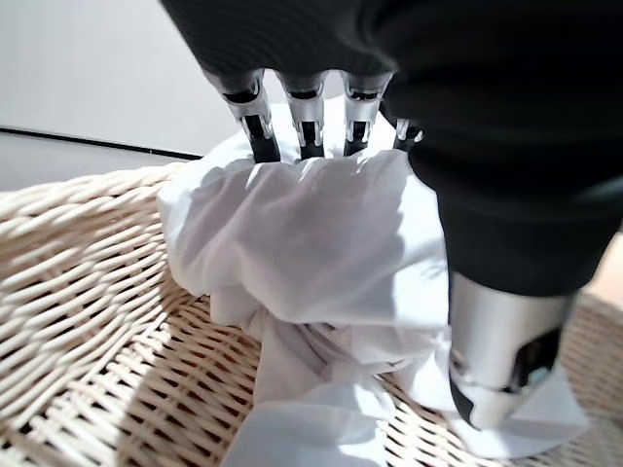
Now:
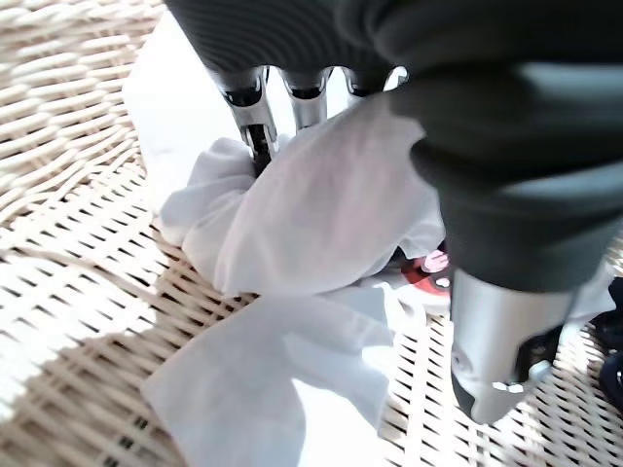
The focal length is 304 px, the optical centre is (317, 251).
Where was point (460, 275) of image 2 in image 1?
on the gripper
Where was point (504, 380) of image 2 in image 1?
on the gripper
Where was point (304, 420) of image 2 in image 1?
out of view
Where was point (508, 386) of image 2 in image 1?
on the gripper
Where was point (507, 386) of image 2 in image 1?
on the gripper
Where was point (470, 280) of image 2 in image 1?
on the gripper
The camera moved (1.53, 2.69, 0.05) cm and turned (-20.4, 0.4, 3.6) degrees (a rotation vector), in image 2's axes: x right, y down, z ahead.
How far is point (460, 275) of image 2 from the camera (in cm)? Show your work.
Match in image 1: it moves with the camera, so can't triangulate
Depth by eye ≈ 6.7 cm
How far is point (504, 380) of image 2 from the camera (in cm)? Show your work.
Match in image 1: it moves with the camera, so can't triangulate
Depth by eye ≈ 7.4 cm
